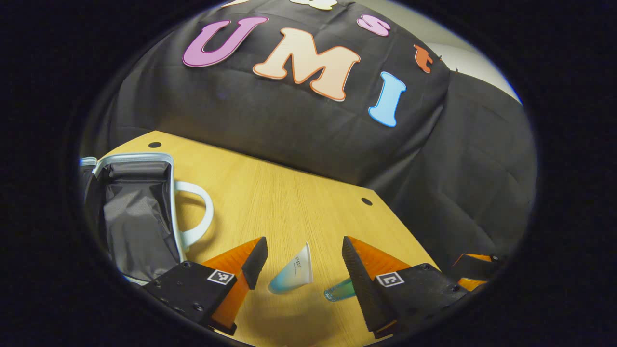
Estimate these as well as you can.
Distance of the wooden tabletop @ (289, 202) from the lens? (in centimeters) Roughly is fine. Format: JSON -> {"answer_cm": 42}
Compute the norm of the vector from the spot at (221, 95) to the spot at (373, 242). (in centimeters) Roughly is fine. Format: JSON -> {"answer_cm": 72}
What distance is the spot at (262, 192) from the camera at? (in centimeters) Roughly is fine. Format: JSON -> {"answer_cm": 42}
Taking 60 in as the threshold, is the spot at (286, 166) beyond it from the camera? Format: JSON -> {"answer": false}
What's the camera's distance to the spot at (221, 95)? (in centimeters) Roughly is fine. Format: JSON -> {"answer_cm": 40}
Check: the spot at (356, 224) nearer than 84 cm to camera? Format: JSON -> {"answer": true}
